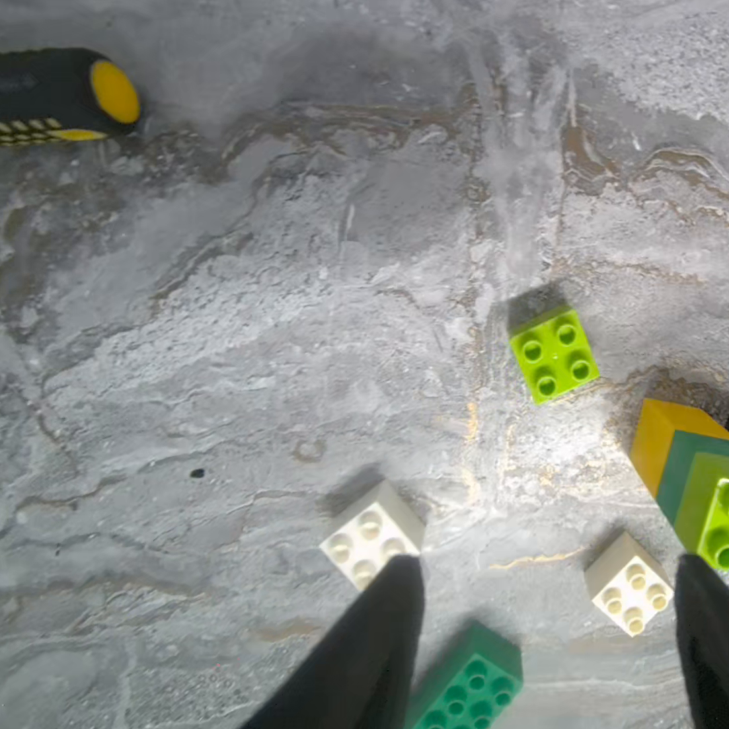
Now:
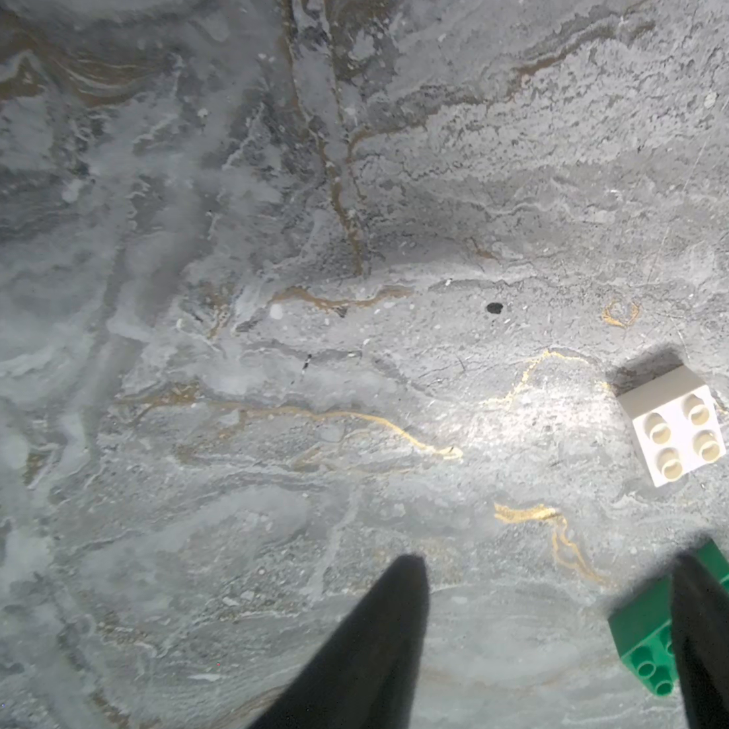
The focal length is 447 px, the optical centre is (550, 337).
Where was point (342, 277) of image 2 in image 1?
[65, 480]
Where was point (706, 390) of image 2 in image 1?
[383, 504]
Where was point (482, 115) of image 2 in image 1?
[137, 337]
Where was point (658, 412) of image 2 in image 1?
[342, 532]
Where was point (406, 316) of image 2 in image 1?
[126, 496]
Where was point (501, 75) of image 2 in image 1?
[142, 305]
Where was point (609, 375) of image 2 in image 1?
[318, 502]
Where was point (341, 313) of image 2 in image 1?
[73, 507]
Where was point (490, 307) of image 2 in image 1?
[193, 474]
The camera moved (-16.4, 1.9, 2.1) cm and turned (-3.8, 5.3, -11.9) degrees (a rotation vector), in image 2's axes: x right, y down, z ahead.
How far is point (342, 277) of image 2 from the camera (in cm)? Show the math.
In image 1: (65, 480)
Lens distortion: small, but non-square pixels can throw off triangulation
Depth ~ 15.6 cm
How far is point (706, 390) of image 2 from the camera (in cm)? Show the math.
In image 1: (383, 504)
Lens distortion: small, but non-square pixels can throw off triangulation
Depth ~ 17.0 cm
